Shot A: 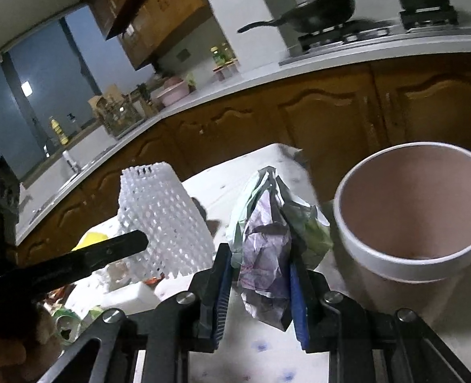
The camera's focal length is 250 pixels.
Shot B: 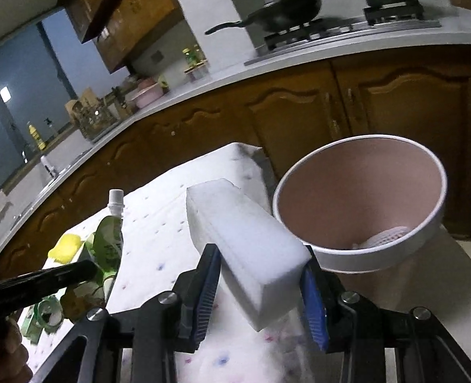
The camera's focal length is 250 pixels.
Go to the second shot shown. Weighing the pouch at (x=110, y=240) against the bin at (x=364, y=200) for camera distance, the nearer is the pouch.
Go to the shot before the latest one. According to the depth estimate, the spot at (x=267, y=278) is 10.0 cm from the camera.
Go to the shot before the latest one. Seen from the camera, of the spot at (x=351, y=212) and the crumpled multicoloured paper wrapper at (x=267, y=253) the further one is the spot at (x=351, y=212).
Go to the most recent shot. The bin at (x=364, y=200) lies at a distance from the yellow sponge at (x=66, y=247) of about 69.5 cm.
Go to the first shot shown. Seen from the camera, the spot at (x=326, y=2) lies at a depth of 66.0 cm.
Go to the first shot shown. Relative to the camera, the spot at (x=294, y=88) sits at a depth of 78.4 cm.
